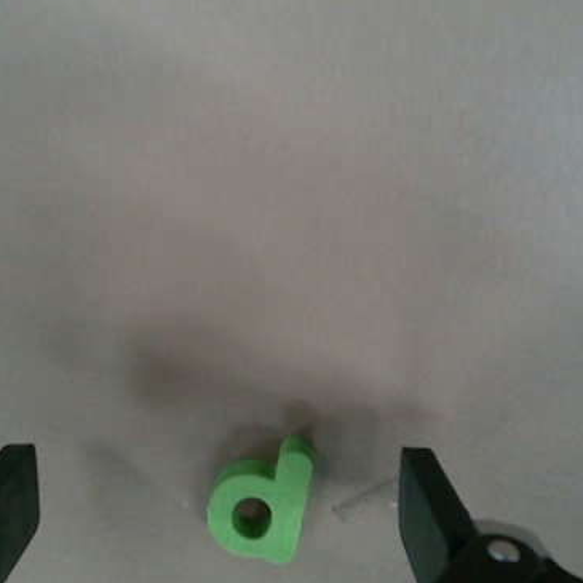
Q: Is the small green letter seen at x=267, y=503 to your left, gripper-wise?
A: no
